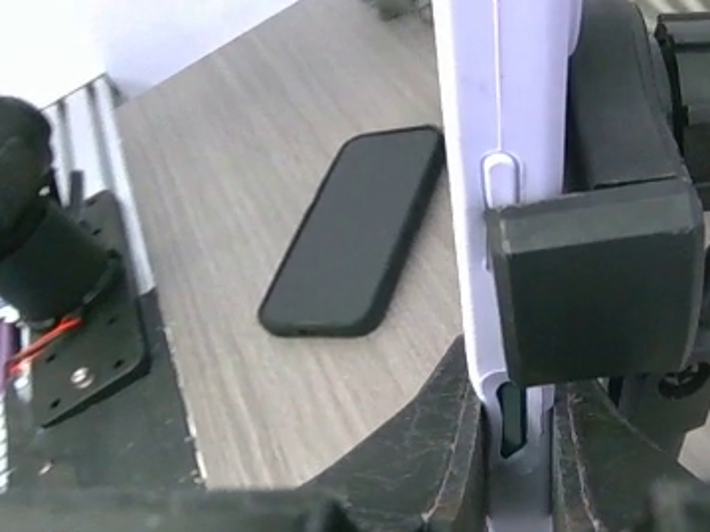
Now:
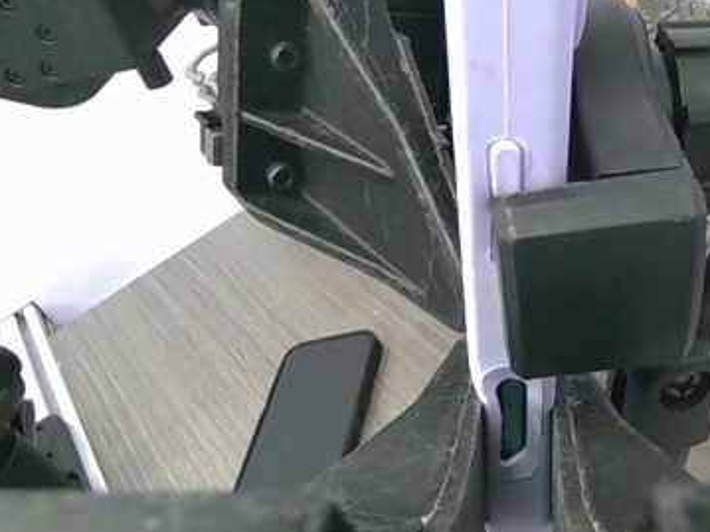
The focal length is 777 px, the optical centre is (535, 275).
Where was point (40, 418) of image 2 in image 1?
[92, 192]
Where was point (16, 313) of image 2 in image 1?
[87, 85]
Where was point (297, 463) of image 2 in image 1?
[339, 264]
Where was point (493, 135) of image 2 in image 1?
moved
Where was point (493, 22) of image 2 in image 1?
moved
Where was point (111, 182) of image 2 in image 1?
out of view
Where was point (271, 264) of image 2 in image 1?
[342, 47]
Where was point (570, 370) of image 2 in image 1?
on the gripper
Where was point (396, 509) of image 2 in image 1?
on the gripper
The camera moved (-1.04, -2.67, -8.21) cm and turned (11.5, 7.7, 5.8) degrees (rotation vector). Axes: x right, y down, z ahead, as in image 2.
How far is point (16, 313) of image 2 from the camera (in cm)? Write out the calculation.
In image 1: (87, 85)
Lens distortion: small
Without the rotation = (87, 85) rotated by (-11.5, -7.7, -5.8) degrees = (-62, 289)
Shift in x = -62 - 16 = -78 px
Pixels from centre = -62 - 535 = -597 px
Depth = (focal length * move right - pixels from centre * move ahead) / shift = (777 * (-1.04) - (-597) * (-8.21)) / (-78) = (-808.08 - 4901.37) / (-78) = -5709.45 / (-78) = 73.2 cm
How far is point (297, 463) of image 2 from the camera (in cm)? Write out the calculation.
In image 1: (339, 264)
Lens distortion: small
Without the rotation = (339, 264) rotated by (-11.5, -7.7, -5.8) degrees = (226, 452)
Shift in x = 226 - 297 = -71 px
Pixels from centre = 226 - 535 = -309 px
Depth = (focal length * move right - pixels from centre * move ahead) / shift = (777 * (-1.04) - (-309) * (-8.21)) / (-71) = (-808.08 - 2536.89) / (-71) = -3344.97 / (-71) = 47.1 cm
